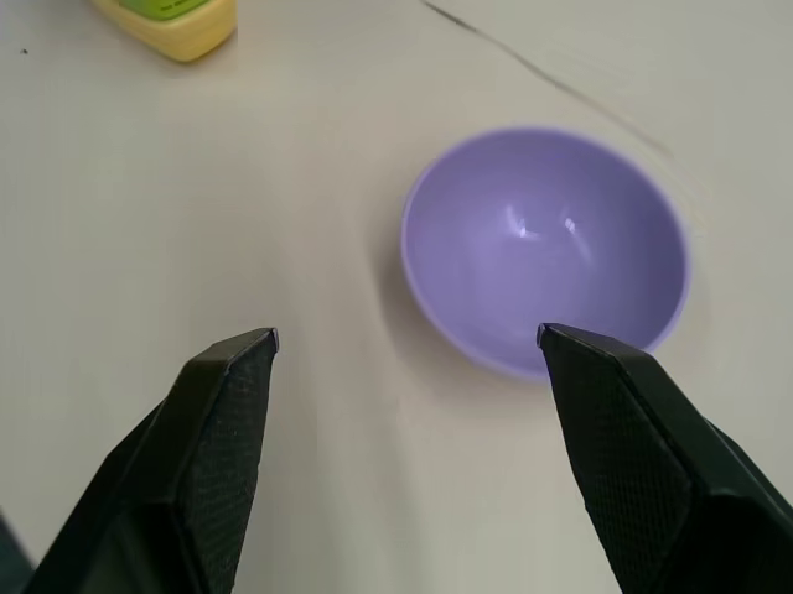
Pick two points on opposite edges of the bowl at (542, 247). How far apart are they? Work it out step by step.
True span ≈ 13.5 cm
Edge pixels: (407, 282), (674, 214)
Span in pixels = √((674 - 407)² + (282 - 214)²) = 276 px
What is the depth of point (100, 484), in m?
0.059
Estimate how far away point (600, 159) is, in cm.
25.4
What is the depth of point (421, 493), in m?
0.229
